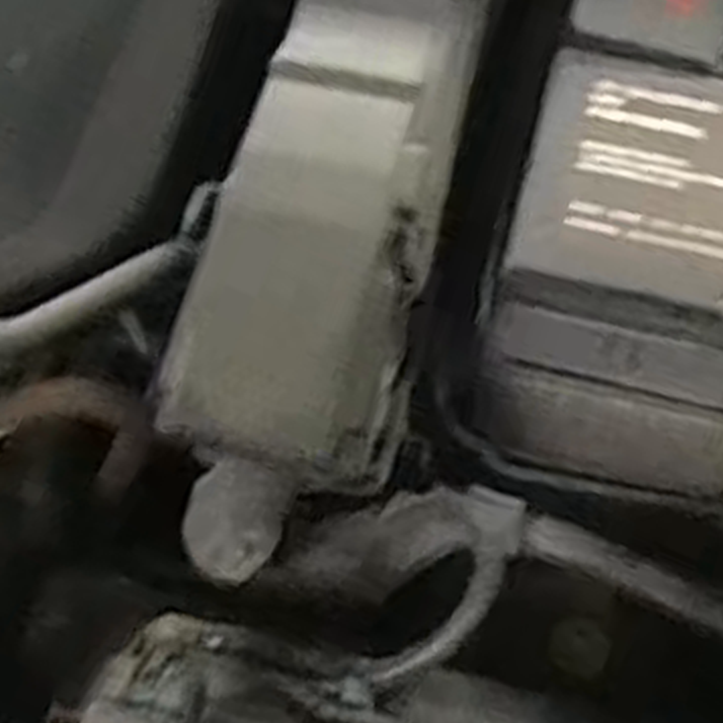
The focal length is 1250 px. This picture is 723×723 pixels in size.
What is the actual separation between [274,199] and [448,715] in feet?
0.506

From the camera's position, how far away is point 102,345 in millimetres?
464

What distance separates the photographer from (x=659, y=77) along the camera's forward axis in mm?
391

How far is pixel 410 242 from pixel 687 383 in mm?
99

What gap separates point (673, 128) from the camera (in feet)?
1.265

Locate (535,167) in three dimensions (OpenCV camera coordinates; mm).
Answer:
(55, -61, 386)

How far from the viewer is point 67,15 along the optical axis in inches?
17.83

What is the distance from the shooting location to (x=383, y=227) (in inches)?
13.73

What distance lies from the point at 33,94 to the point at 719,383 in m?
0.258

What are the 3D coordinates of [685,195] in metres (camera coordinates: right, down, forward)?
(0.100, -0.051, 0.376)

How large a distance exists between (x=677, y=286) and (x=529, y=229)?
47 millimetres

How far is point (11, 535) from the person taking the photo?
18.94 inches

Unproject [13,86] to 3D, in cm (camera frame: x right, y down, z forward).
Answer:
(-12.4, -9.9, 44.8)

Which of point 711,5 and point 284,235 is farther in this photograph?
point 711,5

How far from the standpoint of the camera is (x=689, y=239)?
37.2cm

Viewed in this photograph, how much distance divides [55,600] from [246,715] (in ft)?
0.346

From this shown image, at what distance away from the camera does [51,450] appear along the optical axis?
1.547 feet

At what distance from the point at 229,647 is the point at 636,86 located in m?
0.212

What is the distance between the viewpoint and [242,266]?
1.145 ft
